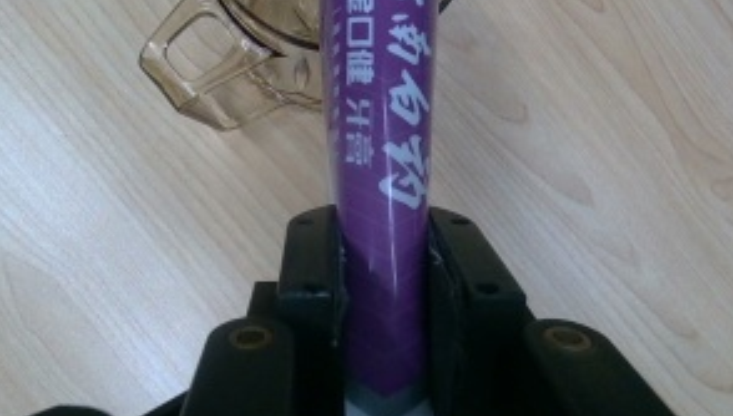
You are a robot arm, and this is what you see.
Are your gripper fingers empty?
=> No, they are holding something.
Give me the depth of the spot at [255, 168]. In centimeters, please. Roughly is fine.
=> 24 cm
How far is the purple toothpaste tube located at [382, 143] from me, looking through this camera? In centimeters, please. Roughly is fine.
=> 9 cm
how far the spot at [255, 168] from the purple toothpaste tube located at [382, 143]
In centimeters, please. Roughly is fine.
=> 16 cm
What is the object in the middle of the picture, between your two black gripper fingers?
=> It is a purple tube of toothpaste with Chinese writing on it.
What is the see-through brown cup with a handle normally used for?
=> Holding drinks.
